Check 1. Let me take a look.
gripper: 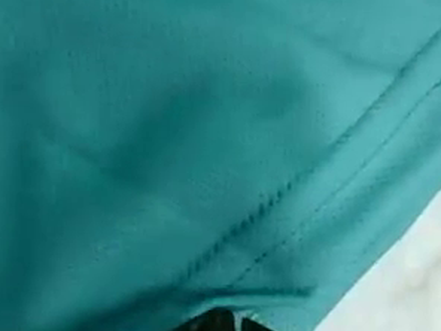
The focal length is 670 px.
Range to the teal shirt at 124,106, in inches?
Around 5.6 in.
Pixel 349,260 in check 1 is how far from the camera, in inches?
Around 5.7 in.
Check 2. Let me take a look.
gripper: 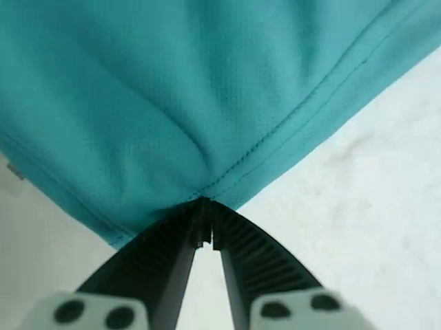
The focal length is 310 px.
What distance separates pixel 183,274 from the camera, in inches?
Around 4.1 in.
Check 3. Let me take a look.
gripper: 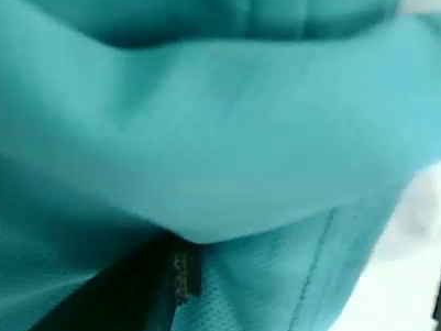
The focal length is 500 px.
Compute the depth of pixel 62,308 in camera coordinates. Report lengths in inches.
Around 3.8 in.
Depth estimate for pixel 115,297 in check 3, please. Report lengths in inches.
Around 4.0 in.
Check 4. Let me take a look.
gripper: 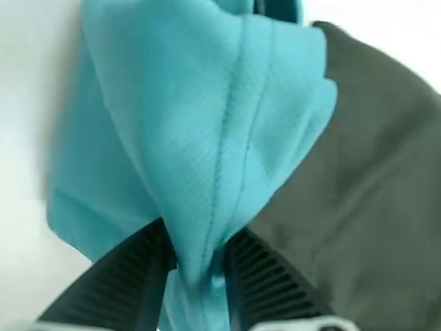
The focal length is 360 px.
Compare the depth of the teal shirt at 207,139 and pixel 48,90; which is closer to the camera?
The teal shirt at 207,139.
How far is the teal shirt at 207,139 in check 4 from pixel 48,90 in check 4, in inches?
Around 6.2 in.
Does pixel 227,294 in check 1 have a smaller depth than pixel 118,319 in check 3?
No.
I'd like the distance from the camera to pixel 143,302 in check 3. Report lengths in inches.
Around 3.9 in.
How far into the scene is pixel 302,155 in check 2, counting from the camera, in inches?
Around 5.0 in.
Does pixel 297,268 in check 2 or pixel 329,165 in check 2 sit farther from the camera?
Pixel 329,165 in check 2.
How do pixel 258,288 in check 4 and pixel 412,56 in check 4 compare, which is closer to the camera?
Pixel 258,288 in check 4.
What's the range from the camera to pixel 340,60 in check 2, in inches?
Around 4.7 in.
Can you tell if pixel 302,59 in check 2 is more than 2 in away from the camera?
Yes.
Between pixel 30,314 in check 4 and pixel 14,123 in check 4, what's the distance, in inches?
Around 5.1 in.
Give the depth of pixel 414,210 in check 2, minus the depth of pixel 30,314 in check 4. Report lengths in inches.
-4.2 in.
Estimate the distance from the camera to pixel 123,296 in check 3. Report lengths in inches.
Around 4.0 in.
